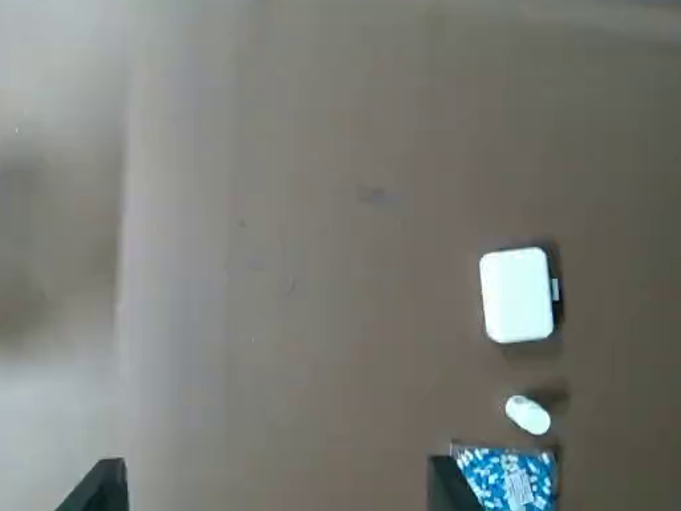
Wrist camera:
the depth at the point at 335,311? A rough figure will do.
633 mm

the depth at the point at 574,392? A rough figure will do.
653 mm

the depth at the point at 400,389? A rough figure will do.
638 mm

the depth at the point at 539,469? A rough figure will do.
640 mm

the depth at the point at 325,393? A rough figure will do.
632 mm

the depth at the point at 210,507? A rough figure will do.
621 mm

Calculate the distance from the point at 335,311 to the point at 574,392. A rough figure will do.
318 mm

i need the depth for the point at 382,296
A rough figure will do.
637 mm

